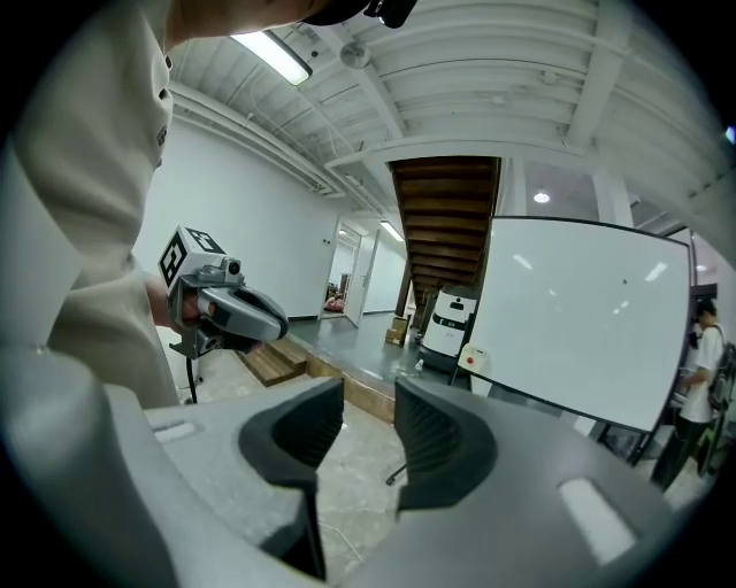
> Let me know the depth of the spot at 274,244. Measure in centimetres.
That's 224.7 cm.
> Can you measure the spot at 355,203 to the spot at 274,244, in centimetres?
Around 198.8 cm, point to point.
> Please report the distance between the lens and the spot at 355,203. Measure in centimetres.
The spot at 355,203 sits about 341.8 cm away.
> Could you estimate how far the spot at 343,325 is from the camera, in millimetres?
The spot at 343,325 sits about 3370 mm away.
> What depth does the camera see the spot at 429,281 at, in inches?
I'd say 135.6 in.
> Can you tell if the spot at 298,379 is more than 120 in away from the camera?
no
